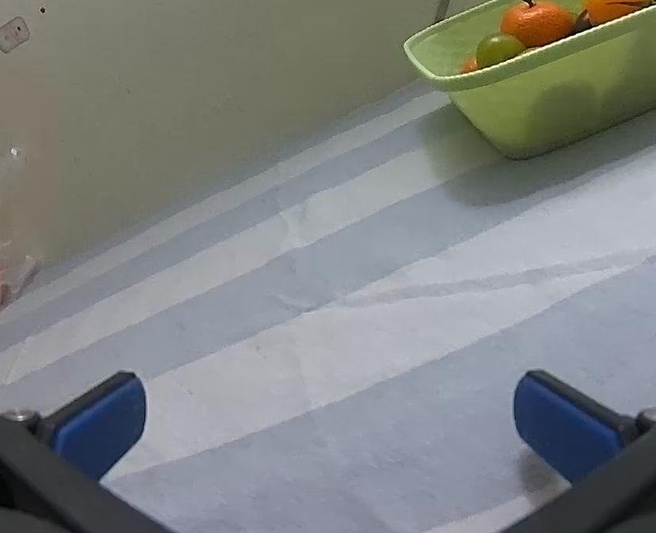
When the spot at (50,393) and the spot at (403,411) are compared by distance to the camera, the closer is the spot at (403,411).
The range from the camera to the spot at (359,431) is 0.18 m.
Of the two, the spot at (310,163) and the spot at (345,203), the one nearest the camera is the spot at (345,203).
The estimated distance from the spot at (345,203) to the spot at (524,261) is 0.14 m.
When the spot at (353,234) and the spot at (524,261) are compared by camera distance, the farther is the spot at (353,234).
